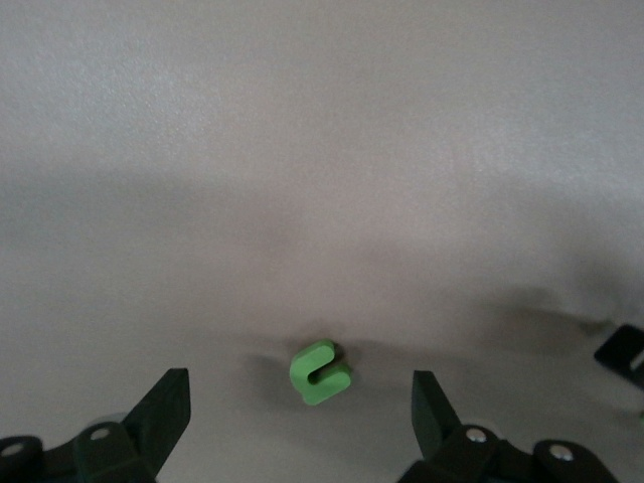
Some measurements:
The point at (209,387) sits 18.5 centimeters from the camera.
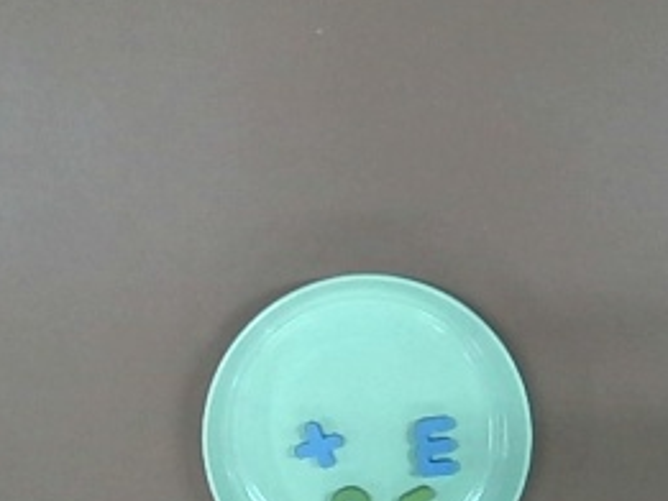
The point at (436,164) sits 62.4 centimeters from the camera.
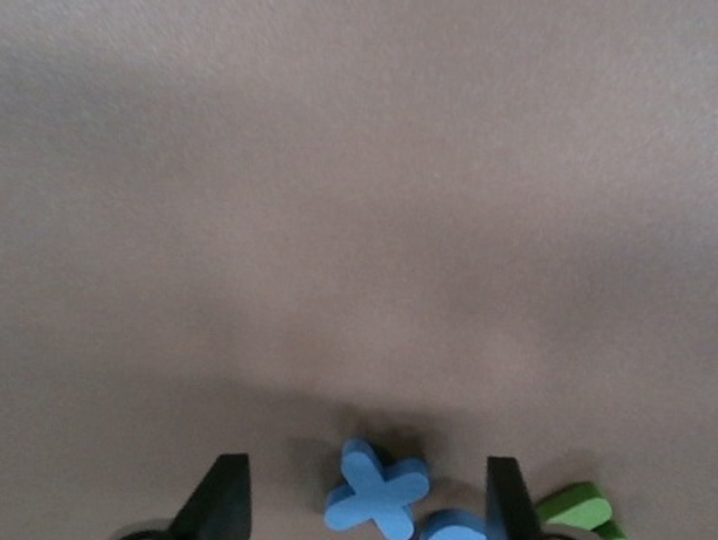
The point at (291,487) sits 17.7 centimeters from the camera.
